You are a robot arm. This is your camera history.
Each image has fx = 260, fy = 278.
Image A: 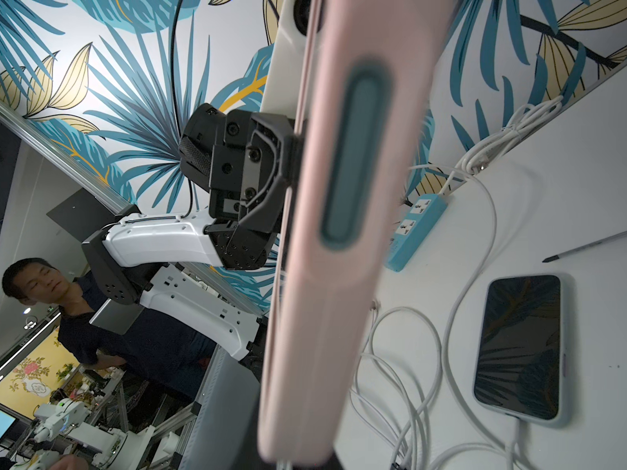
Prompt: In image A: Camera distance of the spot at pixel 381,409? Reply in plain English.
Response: The distance from the camera to the spot at pixel 381,409 is 38.6cm.

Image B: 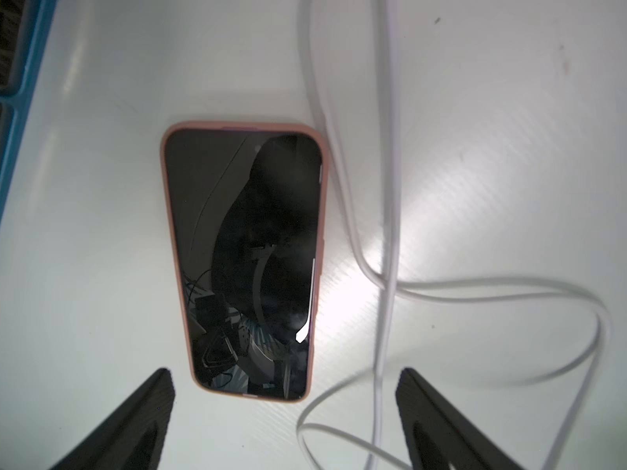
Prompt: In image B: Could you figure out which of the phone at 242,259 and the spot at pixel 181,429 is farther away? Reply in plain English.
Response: Looking at the phone at 242,259 and the spot at pixel 181,429, the one further back is the spot at pixel 181,429.

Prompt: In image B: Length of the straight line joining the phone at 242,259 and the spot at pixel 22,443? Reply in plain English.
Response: The spot at pixel 22,443 lies at a distance from the phone at 242,259 of about 28.4cm.

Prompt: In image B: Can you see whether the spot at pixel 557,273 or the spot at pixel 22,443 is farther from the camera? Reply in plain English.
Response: Between the spot at pixel 22,443 and the spot at pixel 557,273, the one that lies farther from the camera is the spot at pixel 22,443.

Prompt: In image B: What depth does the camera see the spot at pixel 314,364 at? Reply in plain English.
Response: Looking through the camera, the spot at pixel 314,364 is about 16.7cm away.

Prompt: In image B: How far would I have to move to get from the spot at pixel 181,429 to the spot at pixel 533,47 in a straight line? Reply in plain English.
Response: The vector from the spot at pixel 181,429 to the spot at pixel 533,47 has a length of 28.7cm.

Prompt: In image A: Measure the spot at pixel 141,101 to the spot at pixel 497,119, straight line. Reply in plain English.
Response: The 3D distance between the spot at pixel 141,101 and the spot at pixel 497,119 comes to 76.3cm.

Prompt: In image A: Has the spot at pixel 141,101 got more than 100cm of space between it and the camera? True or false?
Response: false

